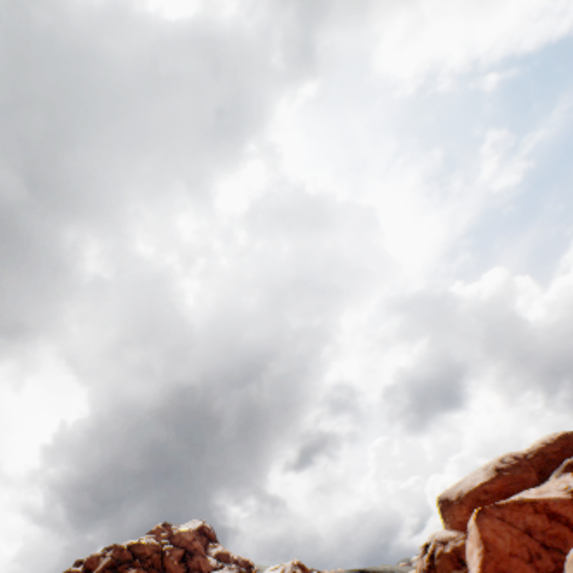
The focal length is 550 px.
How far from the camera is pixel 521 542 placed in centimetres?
5708

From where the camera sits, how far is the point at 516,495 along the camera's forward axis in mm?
66187

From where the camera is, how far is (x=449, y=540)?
69.2 metres

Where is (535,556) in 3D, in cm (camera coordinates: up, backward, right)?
(-2707, -5628, 2389)

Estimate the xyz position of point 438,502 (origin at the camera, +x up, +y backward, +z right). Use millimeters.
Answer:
(-29673, -75682, 19707)

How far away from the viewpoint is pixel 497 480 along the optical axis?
71689mm

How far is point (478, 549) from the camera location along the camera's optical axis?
56118 mm

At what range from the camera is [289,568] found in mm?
37570

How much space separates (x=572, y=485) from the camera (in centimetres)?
6401

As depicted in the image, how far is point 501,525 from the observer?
58357 mm

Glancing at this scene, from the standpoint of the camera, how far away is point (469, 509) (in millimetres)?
71618
